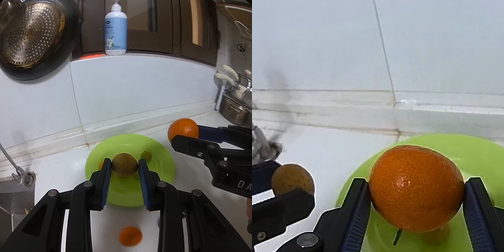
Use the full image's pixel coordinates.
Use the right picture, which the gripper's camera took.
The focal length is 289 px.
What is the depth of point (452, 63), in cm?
34.7
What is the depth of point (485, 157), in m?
0.331
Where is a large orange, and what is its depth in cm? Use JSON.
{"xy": [416, 194], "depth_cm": 10.3}
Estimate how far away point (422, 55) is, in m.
0.353
